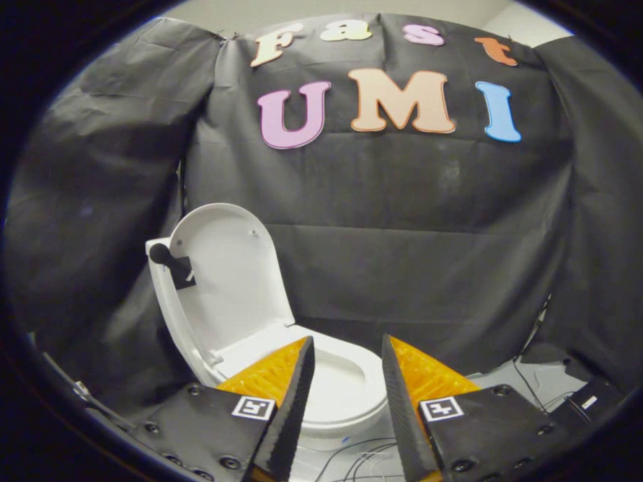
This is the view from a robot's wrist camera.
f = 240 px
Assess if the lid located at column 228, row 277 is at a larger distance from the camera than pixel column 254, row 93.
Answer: no
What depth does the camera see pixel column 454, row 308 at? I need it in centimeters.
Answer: That's 73.3 cm.
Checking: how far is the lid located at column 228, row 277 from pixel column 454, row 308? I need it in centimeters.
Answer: Estimated: 76.2 cm.
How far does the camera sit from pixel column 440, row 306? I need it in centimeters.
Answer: It's 75.0 cm away.
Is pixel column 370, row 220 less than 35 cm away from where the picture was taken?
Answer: no
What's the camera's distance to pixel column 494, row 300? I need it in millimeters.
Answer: About 670 mm from the camera.
